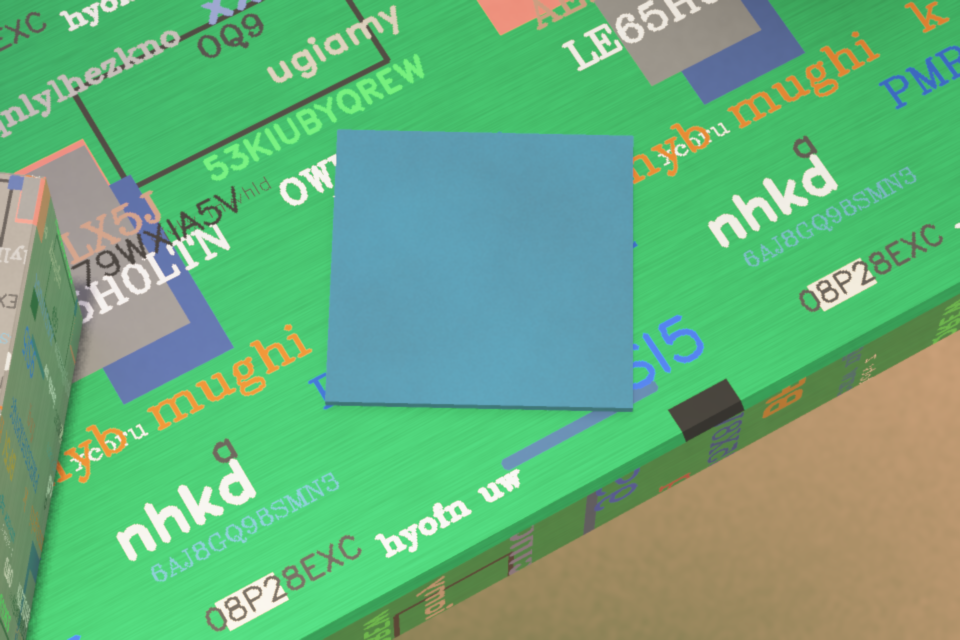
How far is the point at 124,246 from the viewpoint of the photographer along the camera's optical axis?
0.762 metres

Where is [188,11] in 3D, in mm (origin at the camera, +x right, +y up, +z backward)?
(-73, 77, -789)

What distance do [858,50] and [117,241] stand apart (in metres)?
0.190

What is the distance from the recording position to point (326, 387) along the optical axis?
74.4 centimetres

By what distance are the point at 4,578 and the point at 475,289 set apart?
0.139 meters

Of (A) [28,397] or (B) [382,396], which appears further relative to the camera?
(B) [382,396]

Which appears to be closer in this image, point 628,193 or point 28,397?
point 28,397

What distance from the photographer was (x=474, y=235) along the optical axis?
761mm

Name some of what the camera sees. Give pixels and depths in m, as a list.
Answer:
- tile (482, 271): 0.757 m

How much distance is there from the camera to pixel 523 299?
754 mm

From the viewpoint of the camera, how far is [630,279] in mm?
756

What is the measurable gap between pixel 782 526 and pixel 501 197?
91.3 cm

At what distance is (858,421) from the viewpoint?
1679 millimetres

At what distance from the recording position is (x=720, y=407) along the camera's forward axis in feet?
2.443

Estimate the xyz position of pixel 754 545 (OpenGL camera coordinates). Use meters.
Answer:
(0.144, -0.118, -1.650)

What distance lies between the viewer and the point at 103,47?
78.5cm
